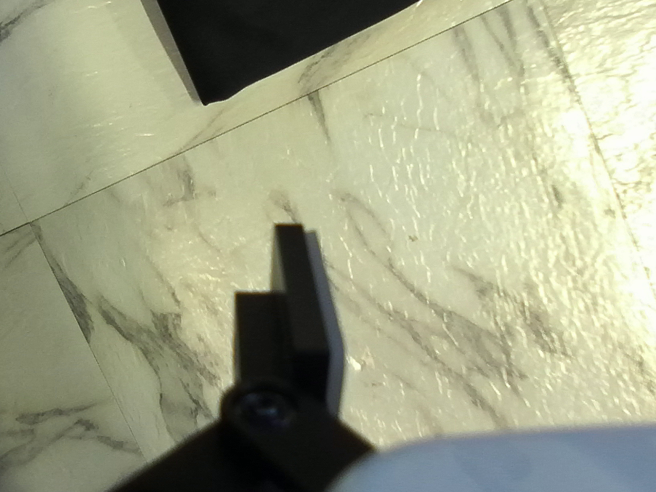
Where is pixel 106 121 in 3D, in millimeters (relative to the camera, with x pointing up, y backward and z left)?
(70, -436, 124)

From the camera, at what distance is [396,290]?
46.3cm

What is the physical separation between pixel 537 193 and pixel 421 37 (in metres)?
0.11

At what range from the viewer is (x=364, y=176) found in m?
0.45

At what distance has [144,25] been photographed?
16.97 inches

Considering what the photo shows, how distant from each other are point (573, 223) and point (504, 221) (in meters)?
0.04

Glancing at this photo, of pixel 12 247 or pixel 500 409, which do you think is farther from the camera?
pixel 500 409

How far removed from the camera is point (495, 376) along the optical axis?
18.67 inches

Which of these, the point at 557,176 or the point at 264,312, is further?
the point at 557,176

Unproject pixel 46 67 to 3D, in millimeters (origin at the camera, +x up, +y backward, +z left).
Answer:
(100, -429, 156)

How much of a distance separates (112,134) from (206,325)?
122mm

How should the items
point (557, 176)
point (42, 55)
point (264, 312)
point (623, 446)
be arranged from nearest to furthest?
1. point (623, 446)
2. point (264, 312)
3. point (42, 55)
4. point (557, 176)

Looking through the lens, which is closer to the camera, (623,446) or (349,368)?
(623,446)

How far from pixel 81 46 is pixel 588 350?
33.2 cm

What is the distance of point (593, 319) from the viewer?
0.47 m

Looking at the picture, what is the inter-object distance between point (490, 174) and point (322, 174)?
3.61 inches

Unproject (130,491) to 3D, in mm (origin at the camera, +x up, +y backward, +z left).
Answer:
(-30, -95, 24)

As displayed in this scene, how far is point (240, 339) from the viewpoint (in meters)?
0.13

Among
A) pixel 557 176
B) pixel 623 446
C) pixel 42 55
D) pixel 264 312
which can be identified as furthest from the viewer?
pixel 557 176

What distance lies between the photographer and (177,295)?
45.2cm

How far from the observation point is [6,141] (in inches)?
17.01

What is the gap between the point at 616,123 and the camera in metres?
0.46

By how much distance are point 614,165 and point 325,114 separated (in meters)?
0.16
